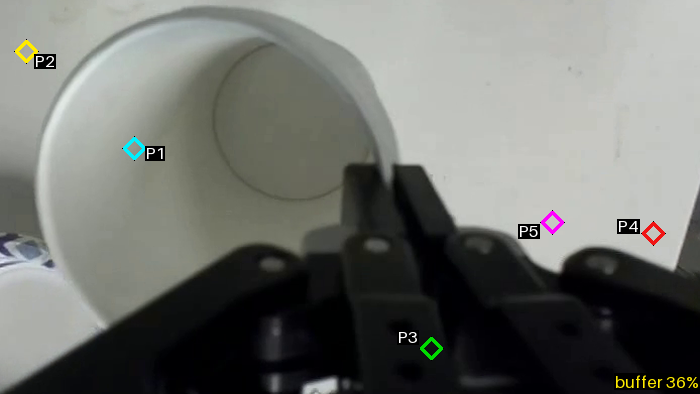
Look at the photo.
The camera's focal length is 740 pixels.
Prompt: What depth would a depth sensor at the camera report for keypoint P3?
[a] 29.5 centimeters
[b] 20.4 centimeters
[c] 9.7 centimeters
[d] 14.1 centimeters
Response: c

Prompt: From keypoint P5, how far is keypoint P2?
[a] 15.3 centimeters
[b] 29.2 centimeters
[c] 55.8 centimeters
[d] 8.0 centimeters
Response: b

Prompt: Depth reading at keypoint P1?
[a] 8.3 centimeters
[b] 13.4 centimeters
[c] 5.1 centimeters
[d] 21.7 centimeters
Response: d

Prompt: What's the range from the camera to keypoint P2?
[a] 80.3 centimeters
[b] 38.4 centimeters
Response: b

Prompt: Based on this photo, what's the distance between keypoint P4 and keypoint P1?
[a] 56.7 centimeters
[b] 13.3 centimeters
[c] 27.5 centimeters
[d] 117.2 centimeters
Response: c

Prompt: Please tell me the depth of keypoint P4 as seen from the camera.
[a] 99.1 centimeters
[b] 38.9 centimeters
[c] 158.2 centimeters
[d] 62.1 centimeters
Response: b

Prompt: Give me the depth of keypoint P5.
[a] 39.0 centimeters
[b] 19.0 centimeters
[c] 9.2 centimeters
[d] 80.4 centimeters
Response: a

